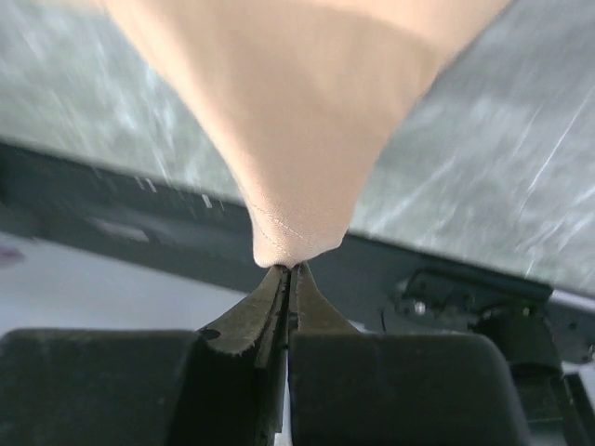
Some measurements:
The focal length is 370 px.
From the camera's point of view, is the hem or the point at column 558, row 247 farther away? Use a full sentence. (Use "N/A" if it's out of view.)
Comparing the hem and the point at column 558, row 247, the more distant object is the point at column 558, row 247.

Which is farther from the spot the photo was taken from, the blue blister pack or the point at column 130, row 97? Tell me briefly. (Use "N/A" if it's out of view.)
N/A

